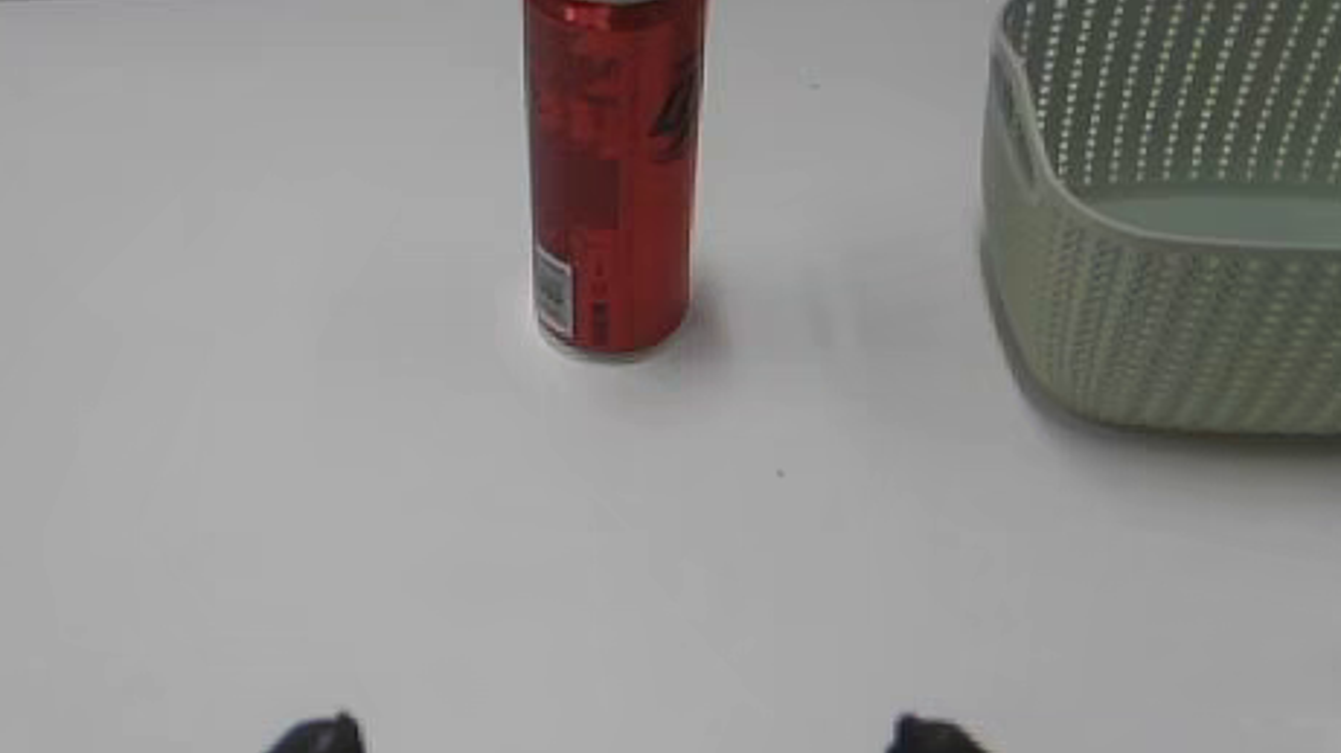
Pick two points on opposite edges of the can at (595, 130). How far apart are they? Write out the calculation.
Real size ≈ 5.1 cm
Endpoints: (530, 130), (696, 130)
Size in the image = 696 - 530 = 166 px
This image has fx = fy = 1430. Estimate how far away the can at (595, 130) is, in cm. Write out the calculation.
Distance from the camera = focal length × real size / size in the image = 1430 × 5.1 / 166 = 43.9 cm
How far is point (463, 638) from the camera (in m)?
0.419
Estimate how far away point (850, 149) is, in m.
0.580
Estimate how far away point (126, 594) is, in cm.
43.1
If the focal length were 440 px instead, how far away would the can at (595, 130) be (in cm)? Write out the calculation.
Distance from the camera = focal length × real size / size in the image = 440 × 5.1 / 166 = 13.5 cm
